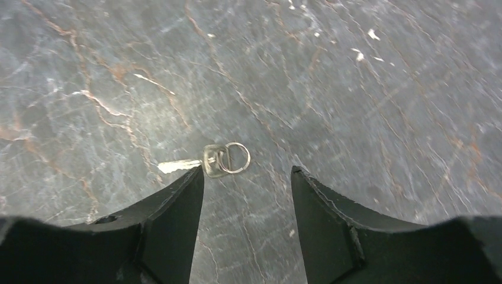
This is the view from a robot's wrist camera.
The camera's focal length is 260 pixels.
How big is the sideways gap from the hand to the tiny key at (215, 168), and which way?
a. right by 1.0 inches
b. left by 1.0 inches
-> b. left by 1.0 inches
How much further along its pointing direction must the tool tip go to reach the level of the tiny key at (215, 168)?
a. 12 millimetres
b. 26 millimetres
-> b. 26 millimetres
